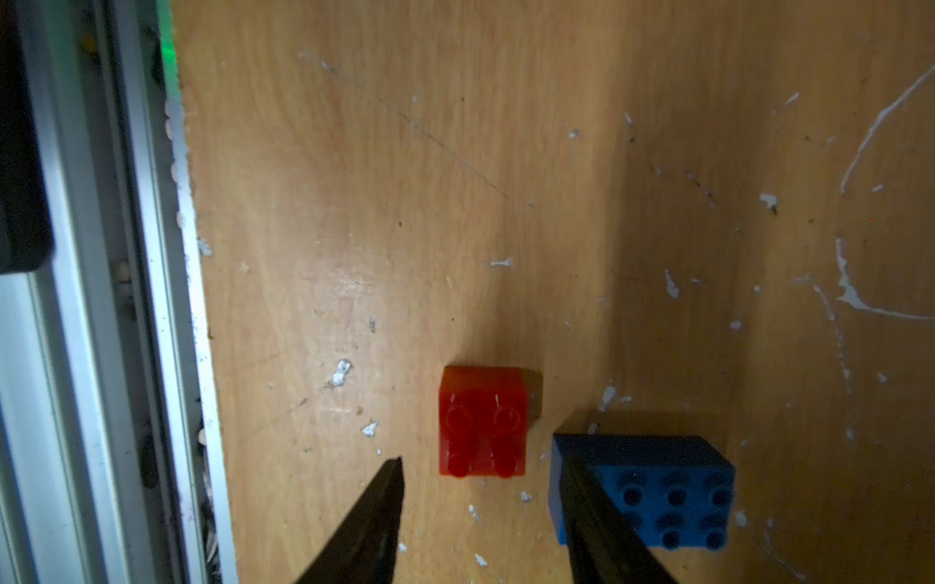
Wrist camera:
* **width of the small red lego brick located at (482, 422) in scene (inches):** 1.2
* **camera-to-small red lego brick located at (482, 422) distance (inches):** 4.5
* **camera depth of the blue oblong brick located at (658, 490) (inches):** 4.7
